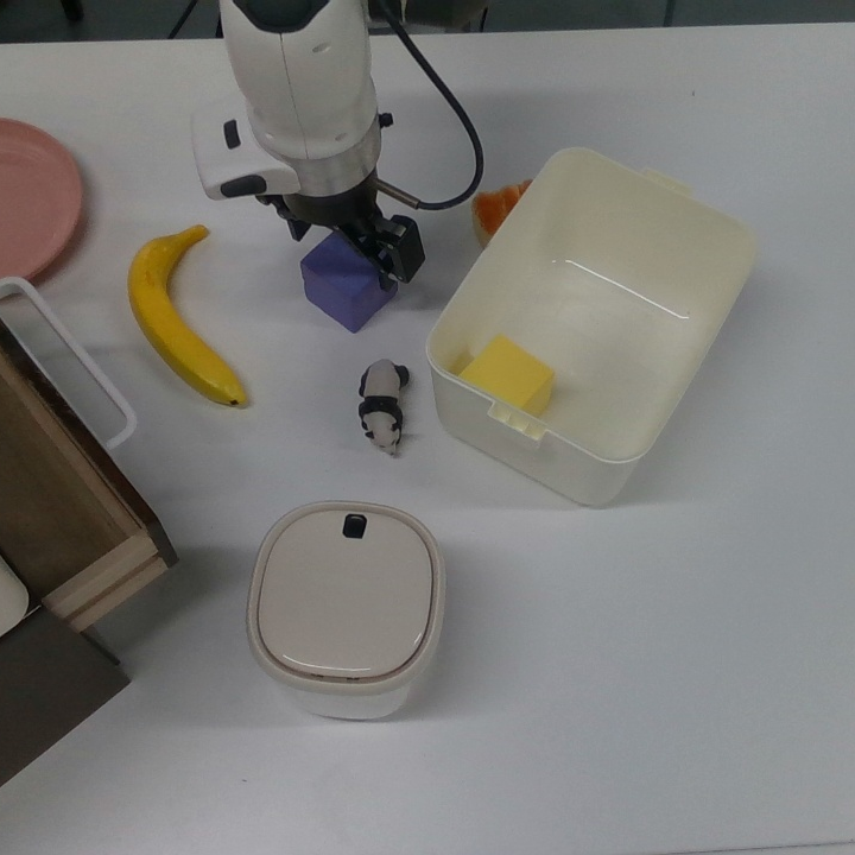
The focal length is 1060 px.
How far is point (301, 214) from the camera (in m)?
0.793
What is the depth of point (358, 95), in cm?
66.5
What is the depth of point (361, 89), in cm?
66.5
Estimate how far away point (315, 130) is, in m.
0.677
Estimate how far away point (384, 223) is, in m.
0.819
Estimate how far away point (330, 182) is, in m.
0.731
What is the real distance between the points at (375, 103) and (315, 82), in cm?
9.2
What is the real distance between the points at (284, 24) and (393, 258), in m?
0.262
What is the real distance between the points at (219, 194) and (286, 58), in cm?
15.2
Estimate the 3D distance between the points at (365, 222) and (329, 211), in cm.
4.3
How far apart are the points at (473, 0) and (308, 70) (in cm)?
13.2
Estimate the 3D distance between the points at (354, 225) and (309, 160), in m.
0.124
